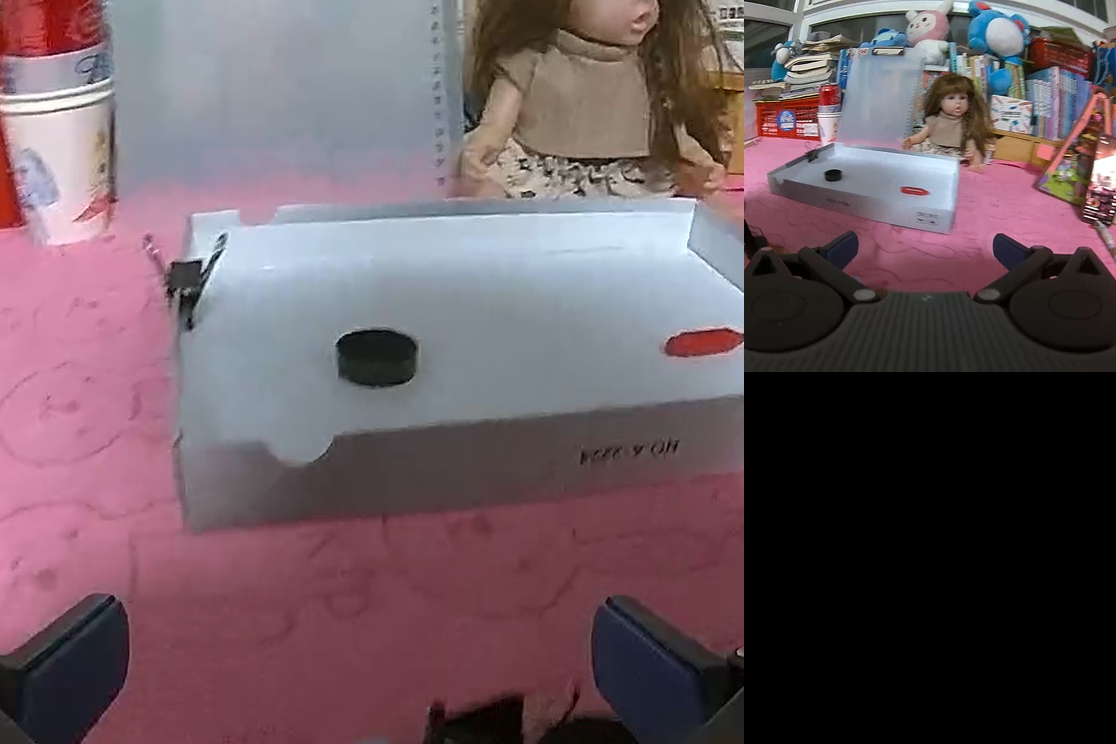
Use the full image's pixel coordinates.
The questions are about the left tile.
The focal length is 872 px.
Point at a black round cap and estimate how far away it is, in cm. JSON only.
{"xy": [374, 354], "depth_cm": 35.4}
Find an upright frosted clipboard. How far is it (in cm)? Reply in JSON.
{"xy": [272, 3], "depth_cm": 51.4}
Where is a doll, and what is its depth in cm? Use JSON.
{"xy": [593, 61], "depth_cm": 52.7}
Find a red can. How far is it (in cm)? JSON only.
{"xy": [46, 14], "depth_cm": 43.9}
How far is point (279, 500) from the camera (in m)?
0.27
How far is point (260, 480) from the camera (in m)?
0.27
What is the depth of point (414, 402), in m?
0.34
